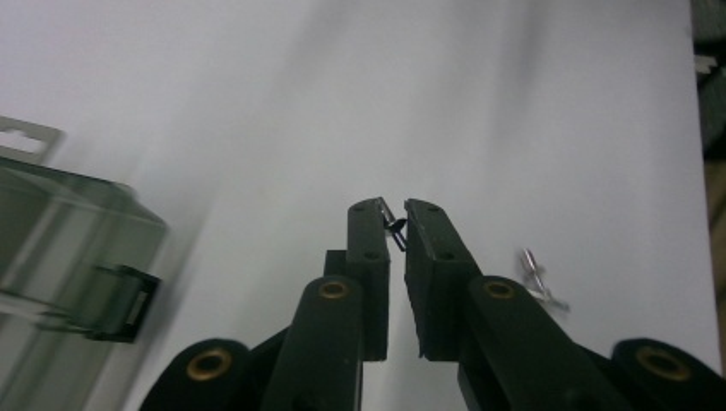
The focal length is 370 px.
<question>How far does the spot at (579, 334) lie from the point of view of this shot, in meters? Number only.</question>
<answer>0.146</answer>
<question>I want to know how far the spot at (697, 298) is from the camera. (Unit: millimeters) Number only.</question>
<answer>150</answer>
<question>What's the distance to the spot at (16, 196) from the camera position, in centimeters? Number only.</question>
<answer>16.0</answer>
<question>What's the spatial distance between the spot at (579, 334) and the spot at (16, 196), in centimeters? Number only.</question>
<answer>24.3</answer>
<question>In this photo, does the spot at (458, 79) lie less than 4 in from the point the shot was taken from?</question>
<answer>Nope</answer>
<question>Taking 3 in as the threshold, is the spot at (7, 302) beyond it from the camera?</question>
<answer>Yep</answer>
